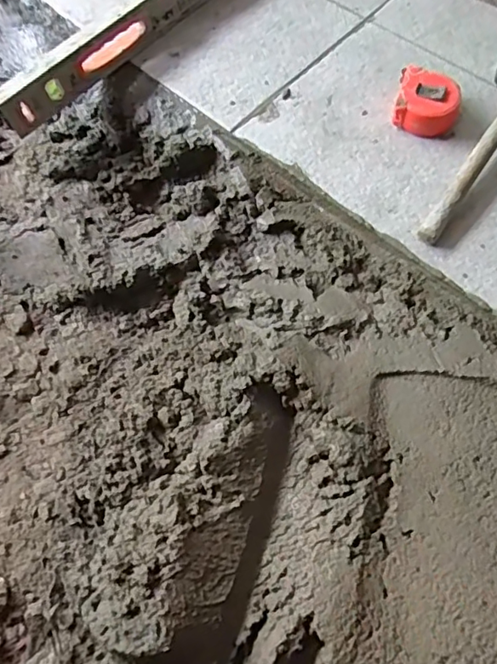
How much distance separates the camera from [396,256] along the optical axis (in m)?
0.601

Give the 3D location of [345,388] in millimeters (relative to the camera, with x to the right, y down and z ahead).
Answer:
(95, 54, 537)

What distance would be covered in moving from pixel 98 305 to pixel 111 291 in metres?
0.027

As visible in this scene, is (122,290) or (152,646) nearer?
(152,646)

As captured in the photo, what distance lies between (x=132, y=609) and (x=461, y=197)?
1.667 feet

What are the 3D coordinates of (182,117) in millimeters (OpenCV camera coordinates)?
(-86, -279, 711)

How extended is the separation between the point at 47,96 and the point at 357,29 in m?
0.426

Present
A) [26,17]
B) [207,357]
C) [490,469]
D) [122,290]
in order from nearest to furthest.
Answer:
1. [490,469]
2. [207,357]
3. [122,290]
4. [26,17]

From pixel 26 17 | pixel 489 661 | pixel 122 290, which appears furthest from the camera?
pixel 26 17

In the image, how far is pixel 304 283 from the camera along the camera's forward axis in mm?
601

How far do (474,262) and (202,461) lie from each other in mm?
345

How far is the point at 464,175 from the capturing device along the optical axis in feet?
1.923

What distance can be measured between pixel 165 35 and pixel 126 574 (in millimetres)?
677

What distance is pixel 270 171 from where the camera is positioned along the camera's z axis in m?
0.667

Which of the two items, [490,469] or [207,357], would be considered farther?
[207,357]

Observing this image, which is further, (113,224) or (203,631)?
(113,224)

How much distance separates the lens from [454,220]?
0.594 meters

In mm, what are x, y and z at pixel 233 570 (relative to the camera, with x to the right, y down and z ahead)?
(-12, 202, 489)

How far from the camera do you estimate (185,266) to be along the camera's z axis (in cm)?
66.5

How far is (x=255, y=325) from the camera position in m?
0.607

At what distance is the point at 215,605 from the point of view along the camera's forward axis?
47.8cm

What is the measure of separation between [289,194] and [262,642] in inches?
18.10

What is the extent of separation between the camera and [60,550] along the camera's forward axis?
1.928 feet
